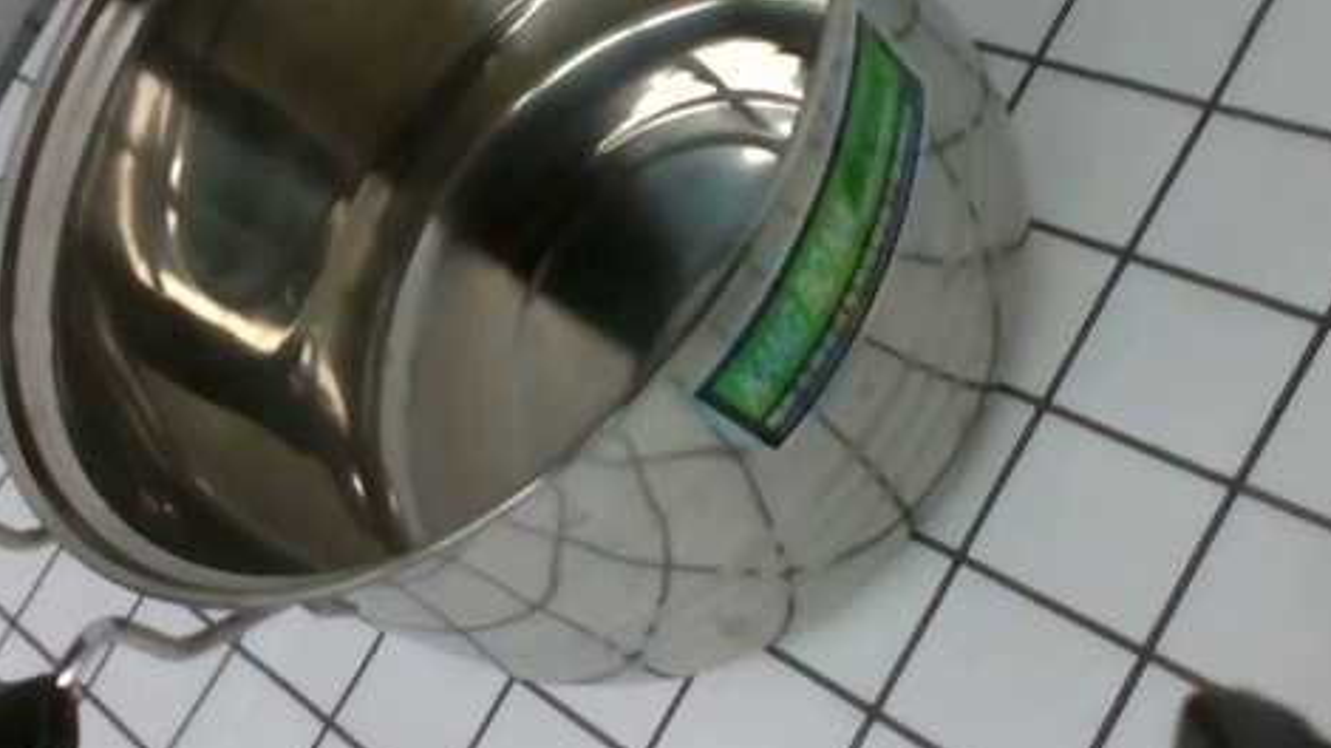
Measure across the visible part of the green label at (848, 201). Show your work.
Actual span: about 7.9 cm
Edge pixels: (751, 428), (907, 66)
Span in the image = sqrt((907 - 751)^2 + (428 - 66)^2) = 394 px
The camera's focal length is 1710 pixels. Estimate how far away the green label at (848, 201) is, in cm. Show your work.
Depth = focal length * actual span / span in the image = 1710 * 7.9 / 394 = 34.3 cm
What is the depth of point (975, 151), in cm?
37.5
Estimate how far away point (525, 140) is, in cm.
48.6
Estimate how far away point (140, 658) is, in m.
0.525
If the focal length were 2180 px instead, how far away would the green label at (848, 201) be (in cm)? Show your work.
Depth = focal length * actual span / span in the image = 2180 * 7.9 / 394 = 43.7 cm
